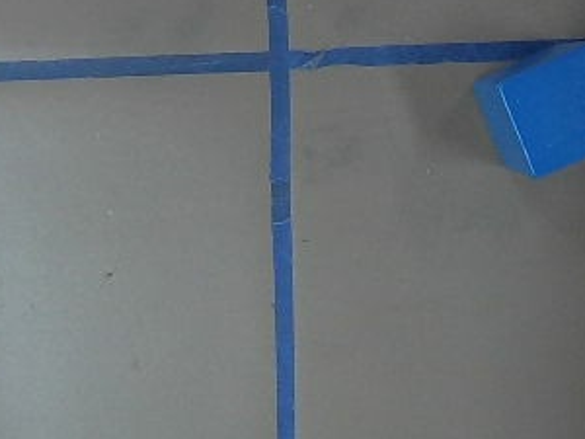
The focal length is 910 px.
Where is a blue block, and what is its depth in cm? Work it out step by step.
Location: (550, 108)
Opposite edges: (531, 56), (574, 161)
Size in pixels = √((574 - 531)² + (161 - 56)²) = 113 px
True size ≈ 5.3 cm
Distance = focal length × true size / size in pixels = 910 × 5.3 / 113 = 42.7 cm
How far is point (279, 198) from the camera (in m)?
0.479
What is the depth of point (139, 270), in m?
0.488
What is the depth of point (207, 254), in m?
0.485
